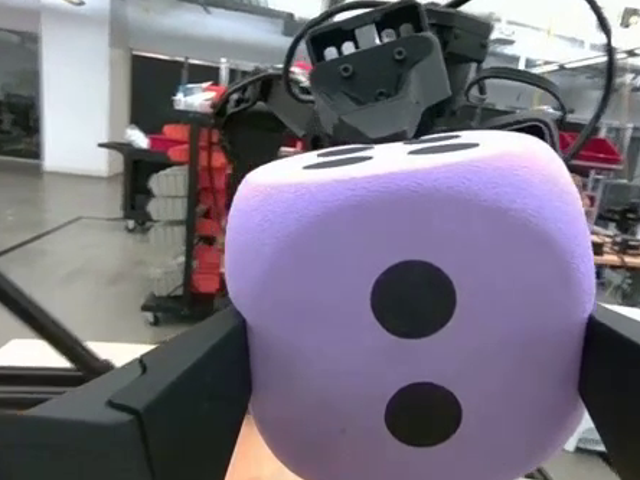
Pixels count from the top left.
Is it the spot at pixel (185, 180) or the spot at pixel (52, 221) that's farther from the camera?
spot at pixel (52, 221)
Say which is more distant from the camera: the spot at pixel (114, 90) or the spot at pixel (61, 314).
spot at pixel (114, 90)
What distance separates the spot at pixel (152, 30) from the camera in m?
5.12
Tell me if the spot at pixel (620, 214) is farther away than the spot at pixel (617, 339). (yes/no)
yes
